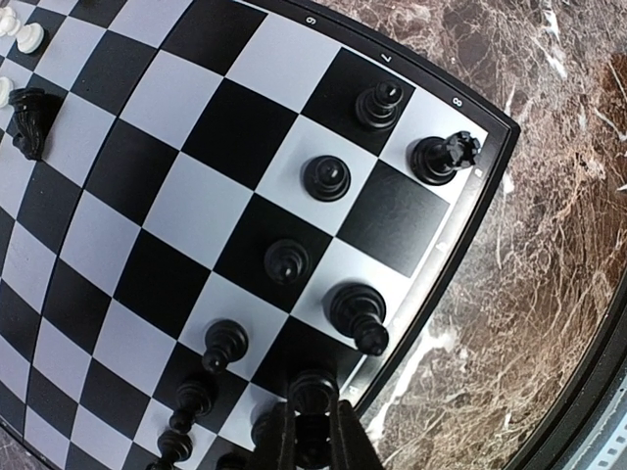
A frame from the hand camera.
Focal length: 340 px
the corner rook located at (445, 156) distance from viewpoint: 92 mm.
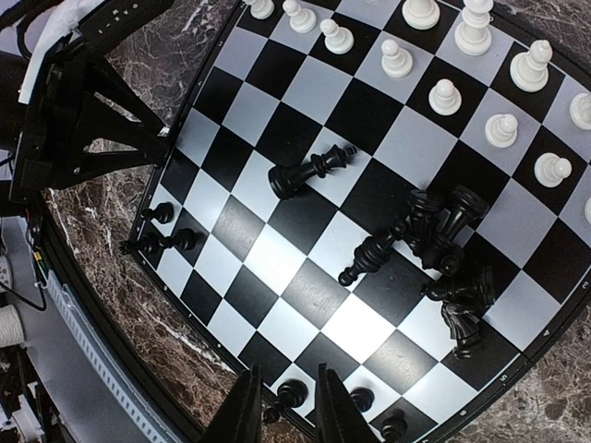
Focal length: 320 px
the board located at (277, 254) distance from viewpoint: 184 mm.
